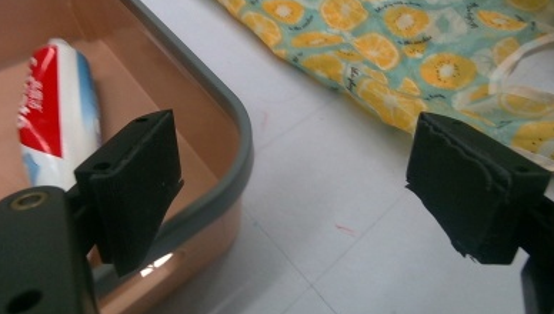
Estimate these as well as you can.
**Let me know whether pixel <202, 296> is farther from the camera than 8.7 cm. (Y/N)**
Y

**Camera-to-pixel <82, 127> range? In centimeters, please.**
Maybe 19.1 cm.

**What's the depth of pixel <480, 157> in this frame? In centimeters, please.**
Its depth is about 7.5 cm.

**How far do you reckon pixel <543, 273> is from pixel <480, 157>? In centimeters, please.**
I'd say 2.7 cm.

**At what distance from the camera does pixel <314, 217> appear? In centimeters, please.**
I'd estimate 20.2 cm.

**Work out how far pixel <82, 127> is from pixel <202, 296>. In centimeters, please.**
It's about 12.6 cm.

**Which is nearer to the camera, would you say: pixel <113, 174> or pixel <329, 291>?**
Looks like pixel <113, 174>.

